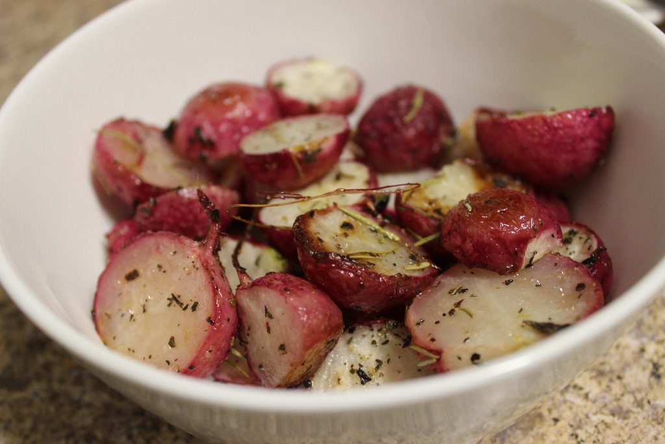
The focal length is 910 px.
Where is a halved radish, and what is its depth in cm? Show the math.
Position in the image: (499, 310)
Edges: (411, 333), (599, 283)
Size in the image = sqrt((599 - 411)**2 + (333 - 283)**2) = 195 px
Real size ~ 4.0 cm
Depth = focal length * real size / size in the image = 910 * 4.0 / 195 = 18.7 cm
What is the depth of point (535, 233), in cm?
19.2
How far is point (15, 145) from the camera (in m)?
0.214
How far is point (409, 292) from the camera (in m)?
0.198
